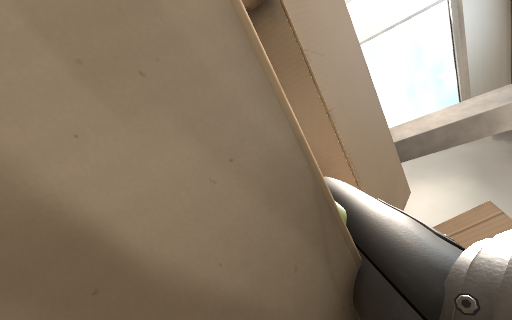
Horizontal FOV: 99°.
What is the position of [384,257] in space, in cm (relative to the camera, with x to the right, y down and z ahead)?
(3.6, 2.7, 6.1)

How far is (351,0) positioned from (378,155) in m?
2.60

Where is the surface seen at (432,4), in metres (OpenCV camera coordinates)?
(1.774, -1.563, 2.209)

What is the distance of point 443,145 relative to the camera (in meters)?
2.11

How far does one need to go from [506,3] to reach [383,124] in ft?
9.83

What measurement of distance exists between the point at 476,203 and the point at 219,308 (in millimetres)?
3099

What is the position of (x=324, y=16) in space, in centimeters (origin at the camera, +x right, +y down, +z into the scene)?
(10.7, -22.4, 34.3)

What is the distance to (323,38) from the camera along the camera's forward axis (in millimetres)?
336

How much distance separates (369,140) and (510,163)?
3128 millimetres

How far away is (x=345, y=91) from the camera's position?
0.36m

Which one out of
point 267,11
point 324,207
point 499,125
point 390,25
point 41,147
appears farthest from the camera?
point 390,25

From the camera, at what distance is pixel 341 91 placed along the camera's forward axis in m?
0.35

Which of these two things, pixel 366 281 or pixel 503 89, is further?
pixel 503 89

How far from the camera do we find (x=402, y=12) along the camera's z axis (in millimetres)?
2214

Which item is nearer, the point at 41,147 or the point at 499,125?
the point at 41,147

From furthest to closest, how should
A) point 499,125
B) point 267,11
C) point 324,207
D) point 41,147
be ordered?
point 499,125 > point 267,11 > point 324,207 > point 41,147

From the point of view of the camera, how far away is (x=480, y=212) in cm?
31.8

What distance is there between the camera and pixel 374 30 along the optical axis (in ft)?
7.66

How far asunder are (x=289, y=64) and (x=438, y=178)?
313.4 cm

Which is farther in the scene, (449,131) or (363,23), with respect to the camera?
(363,23)

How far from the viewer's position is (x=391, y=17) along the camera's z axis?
7.382 feet

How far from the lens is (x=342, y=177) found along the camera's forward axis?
0.36m

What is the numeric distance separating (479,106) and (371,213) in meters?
2.76
